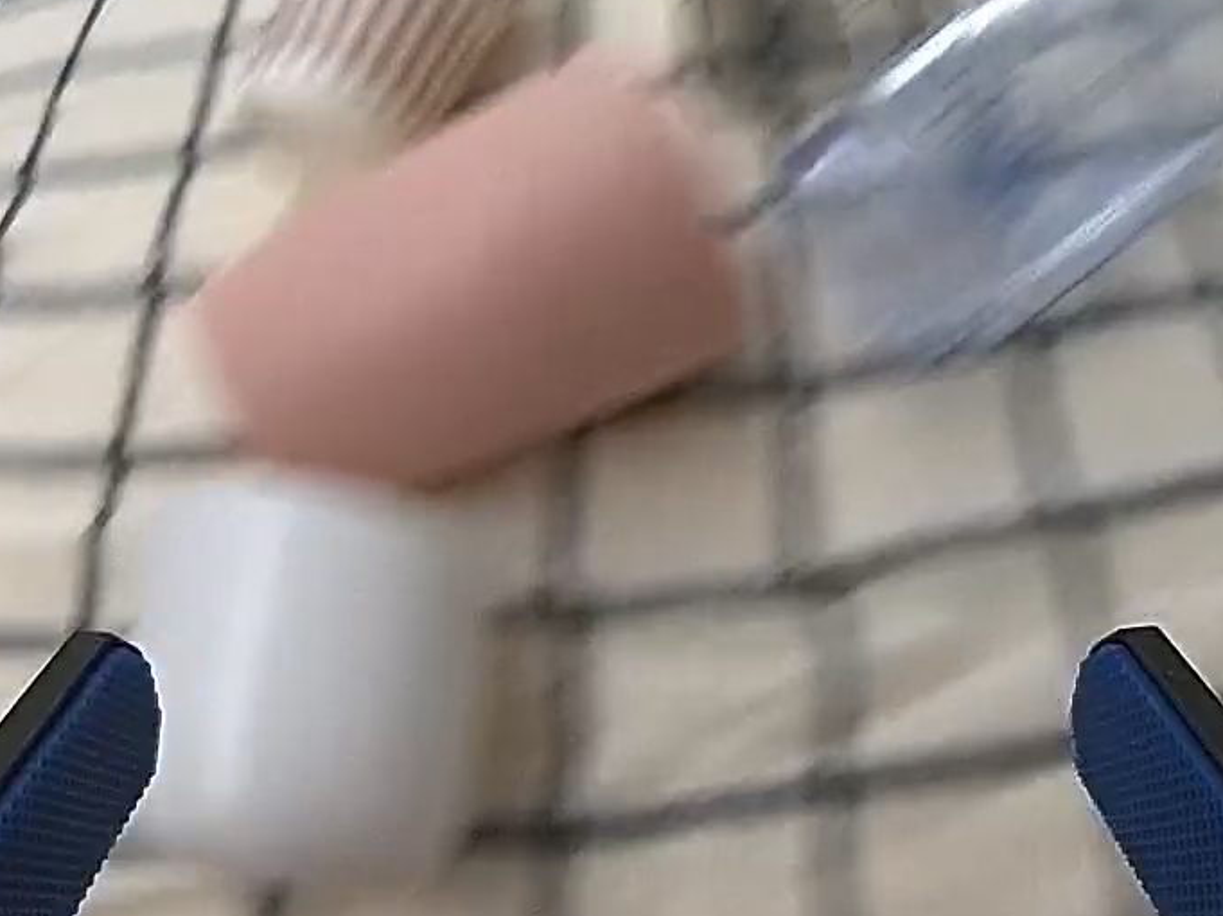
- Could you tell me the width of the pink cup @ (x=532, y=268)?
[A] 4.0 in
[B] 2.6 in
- [B]
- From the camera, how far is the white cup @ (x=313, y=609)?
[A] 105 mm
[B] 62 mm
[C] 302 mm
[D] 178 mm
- [D]
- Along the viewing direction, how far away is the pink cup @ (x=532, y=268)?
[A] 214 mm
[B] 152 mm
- [A]
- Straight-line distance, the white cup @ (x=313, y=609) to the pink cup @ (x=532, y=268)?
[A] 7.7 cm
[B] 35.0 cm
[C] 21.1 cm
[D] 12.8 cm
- [A]
